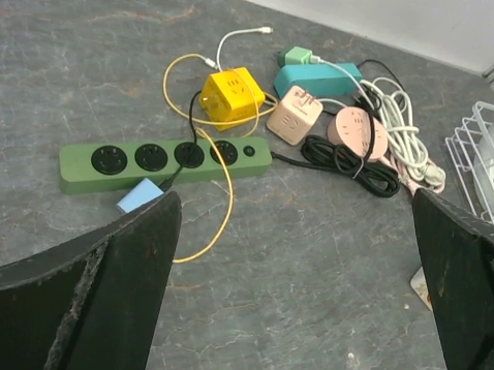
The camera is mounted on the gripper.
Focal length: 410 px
Splitting the picture with one vertical line so the green power strip and the yellow plug land on different sides, which side gets the yellow plug: left or right?
right
Which of the green power strip or the yellow plug would a wiper moving upward from the image's bottom border reach sooner?
the green power strip
Would pulling the green power strip toward the yellow plug mean dragging it to the right in the image?
yes
If the items were numbered upward starting from the bottom of the picture, which of the green power strip or the yellow plug gets the larger number?
the yellow plug
